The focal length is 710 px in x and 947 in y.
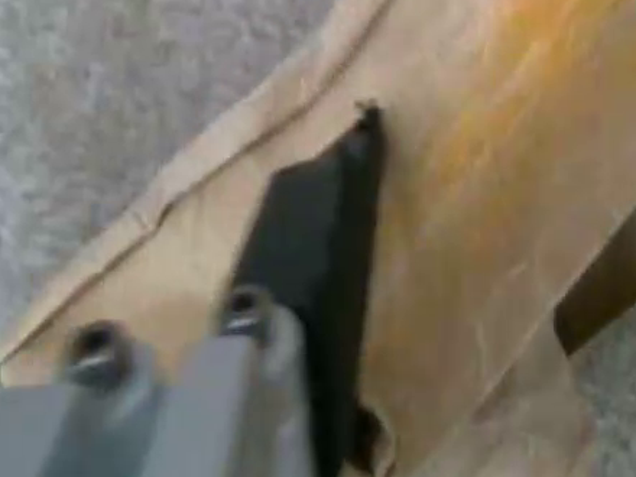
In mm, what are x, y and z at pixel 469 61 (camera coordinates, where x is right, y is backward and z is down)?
(28, -125, -24)

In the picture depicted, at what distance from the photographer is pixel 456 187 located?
12.4 cm

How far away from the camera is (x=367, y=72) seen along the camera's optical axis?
0.435 ft

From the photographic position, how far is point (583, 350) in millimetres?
137

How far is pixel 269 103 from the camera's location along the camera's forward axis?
138mm

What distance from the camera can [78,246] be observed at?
0.17m

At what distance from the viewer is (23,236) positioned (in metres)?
0.18

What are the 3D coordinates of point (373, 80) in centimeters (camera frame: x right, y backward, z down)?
(1.1, -13.2, -2.2)

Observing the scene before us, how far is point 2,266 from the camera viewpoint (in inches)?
7.01

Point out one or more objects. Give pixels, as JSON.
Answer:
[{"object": "crumpled tan scrap", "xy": [622, 39]}]

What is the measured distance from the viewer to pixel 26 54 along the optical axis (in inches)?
6.91
